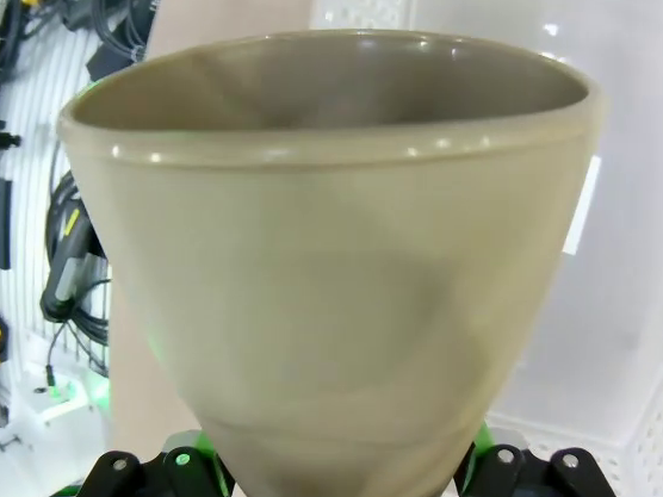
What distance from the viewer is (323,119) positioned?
10.4 centimetres

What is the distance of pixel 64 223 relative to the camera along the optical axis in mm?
505

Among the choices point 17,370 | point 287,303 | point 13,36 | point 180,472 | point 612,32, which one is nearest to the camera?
point 287,303

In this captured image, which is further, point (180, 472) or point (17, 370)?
point (17, 370)

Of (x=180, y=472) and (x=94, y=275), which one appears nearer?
(x=180, y=472)

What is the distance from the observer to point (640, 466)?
0.646ft

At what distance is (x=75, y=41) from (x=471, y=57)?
2.021ft

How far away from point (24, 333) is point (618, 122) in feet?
2.657

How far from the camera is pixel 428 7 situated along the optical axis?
215 millimetres

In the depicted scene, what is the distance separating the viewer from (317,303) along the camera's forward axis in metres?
0.048

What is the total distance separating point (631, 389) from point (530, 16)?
21.9 centimetres

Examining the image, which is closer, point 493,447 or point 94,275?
point 493,447

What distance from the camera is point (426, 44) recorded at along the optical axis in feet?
0.299

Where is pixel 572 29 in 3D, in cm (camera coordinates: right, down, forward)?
(13.1, -12.2, 19.1)

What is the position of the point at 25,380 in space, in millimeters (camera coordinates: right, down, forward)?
(-476, 200, 531)

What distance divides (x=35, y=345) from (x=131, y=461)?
0.653 m

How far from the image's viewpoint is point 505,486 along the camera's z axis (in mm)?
79

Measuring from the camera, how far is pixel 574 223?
0.202m

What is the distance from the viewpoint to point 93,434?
50.5 centimetres

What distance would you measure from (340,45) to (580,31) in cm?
17.8

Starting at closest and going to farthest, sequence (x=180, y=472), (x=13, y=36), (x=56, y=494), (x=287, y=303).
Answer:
(x=287, y=303), (x=180, y=472), (x=56, y=494), (x=13, y=36)

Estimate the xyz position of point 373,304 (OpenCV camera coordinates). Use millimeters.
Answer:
(5, 6, 49)

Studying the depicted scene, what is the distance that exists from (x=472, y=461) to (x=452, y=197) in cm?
8.2
